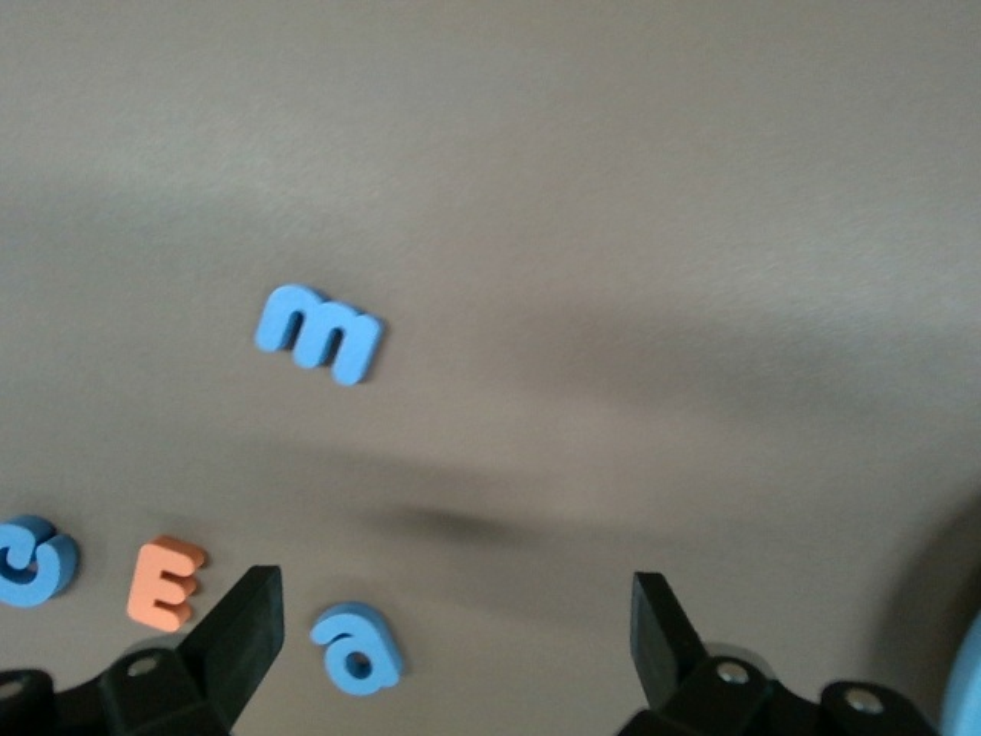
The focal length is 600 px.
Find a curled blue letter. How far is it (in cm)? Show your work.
Pixel: (362, 660)
Edge pixels: (338, 606), (376, 691)
Size in pixels = √((376 − 338)² + (691 − 606)²) = 93 px
Physical size ≈ 3.5 cm
Depth = focal length × physical size ÷ size in pixels = 600 × 3.5 ÷ 93 = 22.6 cm
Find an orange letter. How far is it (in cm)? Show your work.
Pixel: (169, 560)
Edge pixels: (154, 626), (176, 540)
Size in pixels = √((176 − 154)² + (626 − 540)²) = 89 px
Physical size ≈ 3.3 cm
Depth = focal length × physical size ÷ size in pixels = 600 × 3.3 ÷ 89 = 22.2 cm
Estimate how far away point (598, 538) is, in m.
0.21
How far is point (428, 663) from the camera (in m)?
0.22
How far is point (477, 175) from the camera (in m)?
0.19
